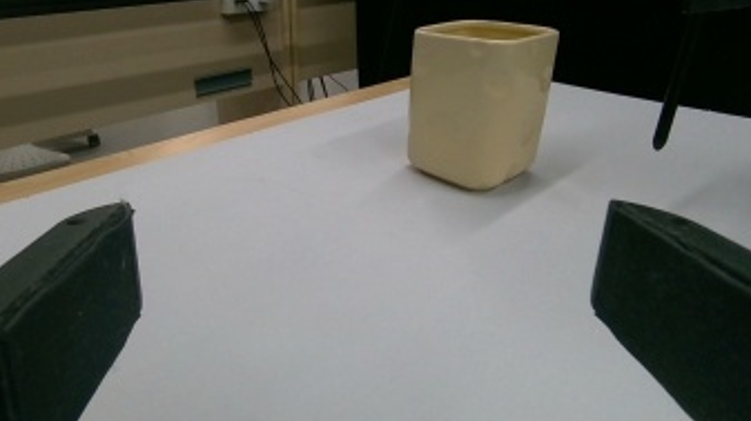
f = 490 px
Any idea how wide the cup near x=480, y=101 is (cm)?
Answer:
In reality, the cup near x=480, y=101 is 9.6 cm wide.
